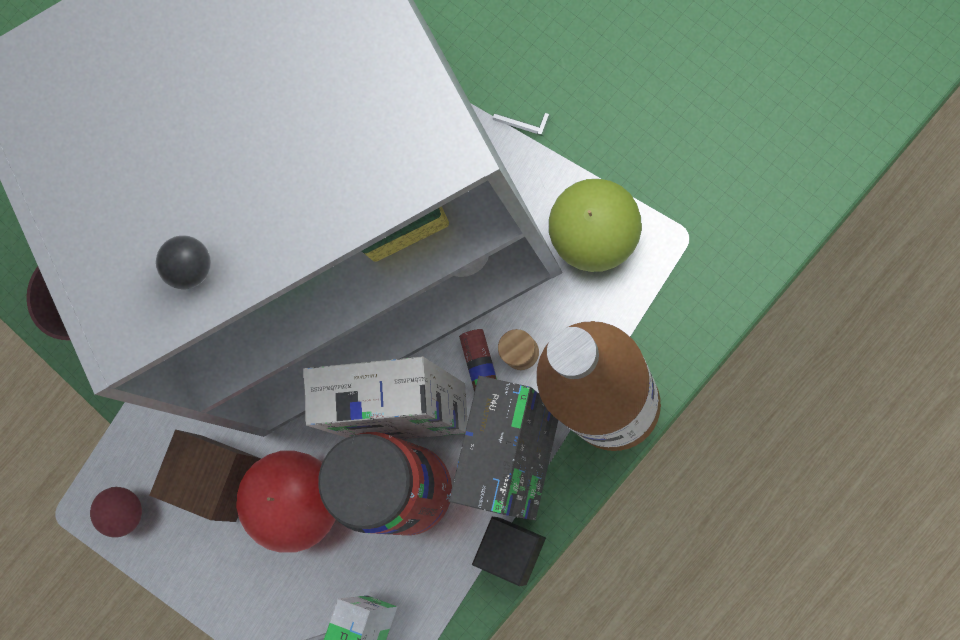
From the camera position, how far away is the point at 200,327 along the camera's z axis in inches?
33.57

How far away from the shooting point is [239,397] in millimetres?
1121

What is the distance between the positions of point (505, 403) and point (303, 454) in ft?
0.734

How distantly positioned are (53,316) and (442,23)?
0.420m

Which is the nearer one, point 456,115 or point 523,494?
point 456,115

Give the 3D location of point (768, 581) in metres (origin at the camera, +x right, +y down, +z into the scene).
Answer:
(0.421, 0.381, 1.981)

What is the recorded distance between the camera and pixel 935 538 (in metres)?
1.949

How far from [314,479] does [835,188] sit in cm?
48.6

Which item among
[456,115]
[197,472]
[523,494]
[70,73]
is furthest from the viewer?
[197,472]

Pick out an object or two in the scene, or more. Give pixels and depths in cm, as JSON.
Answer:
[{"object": "cylinder", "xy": [518, 349], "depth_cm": 110.7}, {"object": "hex key", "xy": [524, 125], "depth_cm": 116.4}]

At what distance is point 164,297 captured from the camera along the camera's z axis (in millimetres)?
861

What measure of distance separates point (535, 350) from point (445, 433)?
0.101m

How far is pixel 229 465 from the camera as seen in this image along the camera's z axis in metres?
1.106

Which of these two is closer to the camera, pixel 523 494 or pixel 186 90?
pixel 186 90

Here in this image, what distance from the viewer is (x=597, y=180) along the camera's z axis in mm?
1093

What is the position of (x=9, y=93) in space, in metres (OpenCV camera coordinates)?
(-0.314, -0.151, 0.906)

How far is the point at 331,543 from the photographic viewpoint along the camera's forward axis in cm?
113.9

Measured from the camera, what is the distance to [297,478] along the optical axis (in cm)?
108.0
